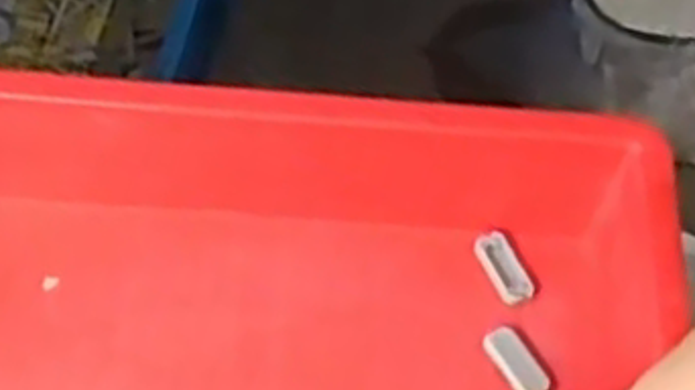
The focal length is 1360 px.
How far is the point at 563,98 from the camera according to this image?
1.598 meters

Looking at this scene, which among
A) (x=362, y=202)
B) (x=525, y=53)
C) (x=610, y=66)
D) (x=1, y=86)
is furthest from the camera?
(x=525, y=53)

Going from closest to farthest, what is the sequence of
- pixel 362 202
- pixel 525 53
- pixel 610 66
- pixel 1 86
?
1. pixel 1 86
2. pixel 362 202
3. pixel 610 66
4. pixel 525 53

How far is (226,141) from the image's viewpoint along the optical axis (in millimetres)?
591

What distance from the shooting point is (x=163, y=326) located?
606 millimetres

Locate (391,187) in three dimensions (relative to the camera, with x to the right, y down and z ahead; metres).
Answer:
(0.020, -0.003, 0.623)

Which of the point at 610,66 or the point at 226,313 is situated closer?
the point at 226,313

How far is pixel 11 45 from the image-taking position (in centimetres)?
152.2

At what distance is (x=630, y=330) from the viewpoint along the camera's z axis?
23.17 inches

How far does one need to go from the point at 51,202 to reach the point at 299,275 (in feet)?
0.402

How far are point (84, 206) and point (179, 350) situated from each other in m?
0.088

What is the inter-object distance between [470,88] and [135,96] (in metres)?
1.041

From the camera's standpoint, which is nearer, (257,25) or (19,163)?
(19,163)

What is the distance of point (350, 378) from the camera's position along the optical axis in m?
0.598

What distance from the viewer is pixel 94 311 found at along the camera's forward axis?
24.00 inches

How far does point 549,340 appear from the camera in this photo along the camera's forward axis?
619 mm

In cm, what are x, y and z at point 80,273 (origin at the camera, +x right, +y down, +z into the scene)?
(-12.2, 3.6, 62.1)

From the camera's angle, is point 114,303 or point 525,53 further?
point 525,53

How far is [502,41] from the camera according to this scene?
160.9 centimetres

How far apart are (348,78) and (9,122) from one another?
0.975m

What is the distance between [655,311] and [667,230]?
0.034 metres

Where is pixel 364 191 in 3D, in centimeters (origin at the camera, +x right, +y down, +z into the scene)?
(0.8, -0.1, 62.4)

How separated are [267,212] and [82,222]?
0.283 ft
